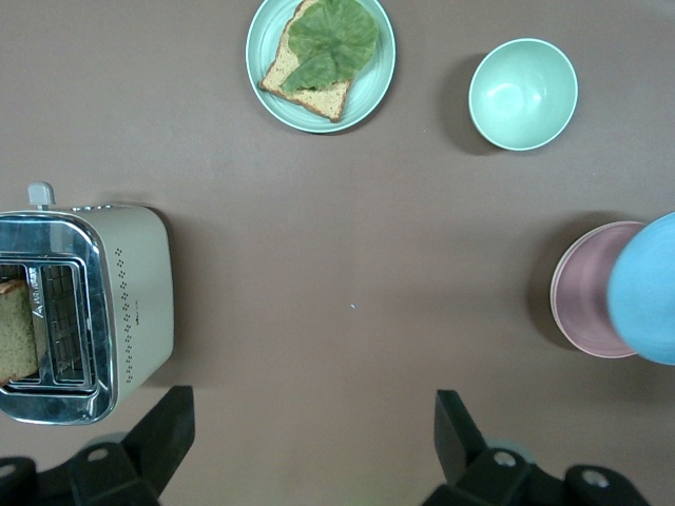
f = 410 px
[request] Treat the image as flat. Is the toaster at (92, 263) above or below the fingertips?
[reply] above
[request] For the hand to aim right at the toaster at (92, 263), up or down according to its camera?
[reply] up
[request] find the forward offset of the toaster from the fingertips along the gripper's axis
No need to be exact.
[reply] 28 cm
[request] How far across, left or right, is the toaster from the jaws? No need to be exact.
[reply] 26 cm left
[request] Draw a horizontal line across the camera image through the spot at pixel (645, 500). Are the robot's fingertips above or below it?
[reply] above
